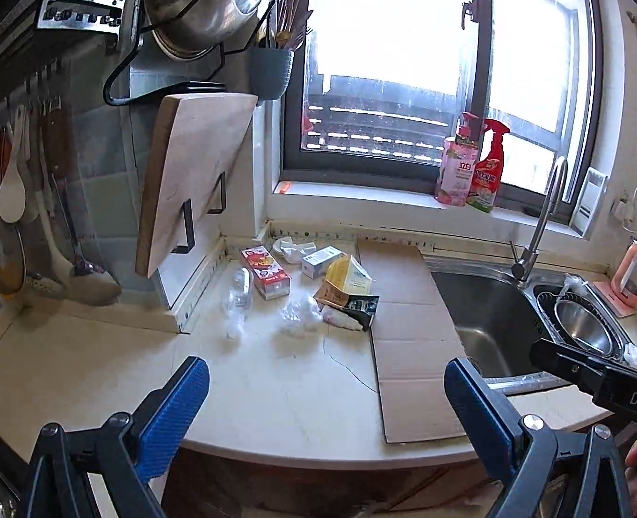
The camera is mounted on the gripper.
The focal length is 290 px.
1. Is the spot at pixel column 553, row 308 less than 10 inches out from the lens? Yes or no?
no
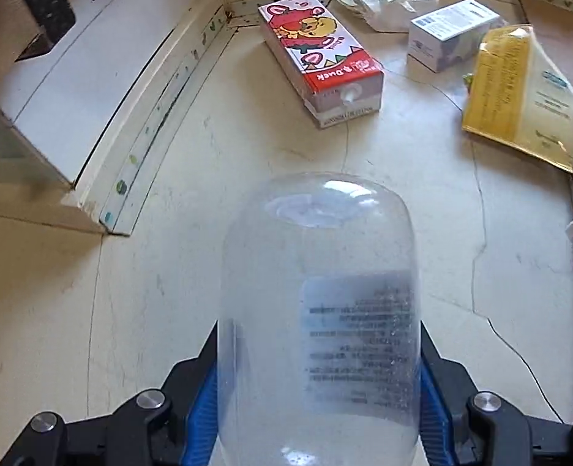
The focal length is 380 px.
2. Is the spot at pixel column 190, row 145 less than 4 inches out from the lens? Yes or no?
no
